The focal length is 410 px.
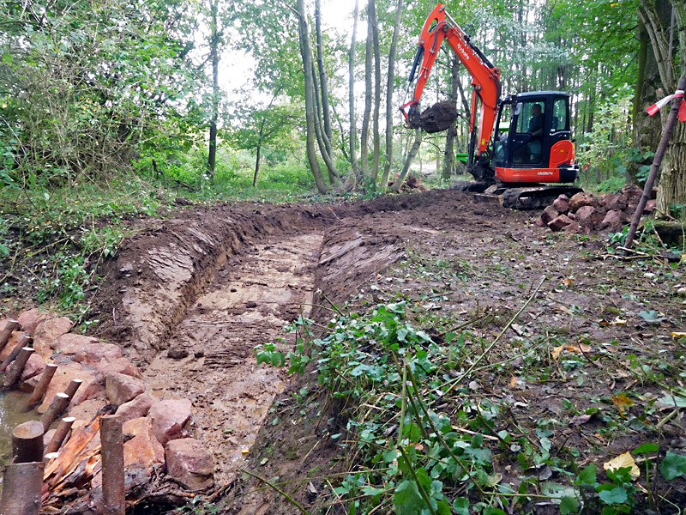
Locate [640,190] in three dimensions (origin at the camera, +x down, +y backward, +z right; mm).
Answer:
(-977, -5977, 4366)

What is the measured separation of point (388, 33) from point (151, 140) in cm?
1311

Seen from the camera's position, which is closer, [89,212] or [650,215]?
[650,215]

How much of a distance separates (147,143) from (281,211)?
3.43 m

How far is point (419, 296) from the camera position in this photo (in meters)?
3.65

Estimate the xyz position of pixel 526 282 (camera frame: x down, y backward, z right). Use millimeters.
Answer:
(238, -3820, 1720)

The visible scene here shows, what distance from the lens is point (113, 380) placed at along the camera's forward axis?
3.51 metres

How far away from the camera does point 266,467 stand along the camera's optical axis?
2.68 metres

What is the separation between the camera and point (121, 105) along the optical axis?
6953 millimetres

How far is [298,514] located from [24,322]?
4391 millimetres

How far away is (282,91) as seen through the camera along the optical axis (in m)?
17.2

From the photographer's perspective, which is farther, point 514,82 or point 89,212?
point 514,82

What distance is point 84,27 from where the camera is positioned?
6387 mm

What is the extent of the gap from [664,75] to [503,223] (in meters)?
3.57

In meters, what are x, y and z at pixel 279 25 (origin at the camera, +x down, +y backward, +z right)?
(-8.51, -14.91, -2.34)

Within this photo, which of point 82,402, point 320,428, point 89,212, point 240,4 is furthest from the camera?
point 240,4

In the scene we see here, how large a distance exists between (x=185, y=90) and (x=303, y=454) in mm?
7939

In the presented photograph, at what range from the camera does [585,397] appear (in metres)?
1.98

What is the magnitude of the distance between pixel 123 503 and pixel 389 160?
11.3m

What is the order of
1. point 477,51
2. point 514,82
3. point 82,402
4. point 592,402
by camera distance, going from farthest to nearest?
point 514,82 → point 477,51 → point 82,402 → point 592,402

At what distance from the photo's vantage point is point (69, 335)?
14.3 ft

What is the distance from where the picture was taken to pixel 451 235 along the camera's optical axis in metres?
6.57

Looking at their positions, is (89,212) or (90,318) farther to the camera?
(89,212)
